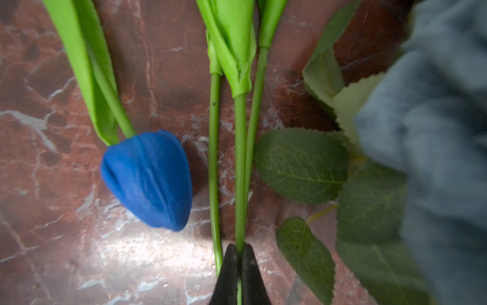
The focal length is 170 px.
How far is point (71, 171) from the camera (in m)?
0.097
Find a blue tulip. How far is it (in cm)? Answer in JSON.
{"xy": [144, 167], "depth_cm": 6.7}
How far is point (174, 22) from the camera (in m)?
0.088
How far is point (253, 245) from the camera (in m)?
0.107
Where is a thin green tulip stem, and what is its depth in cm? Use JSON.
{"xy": [215, 76], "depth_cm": 8.9}
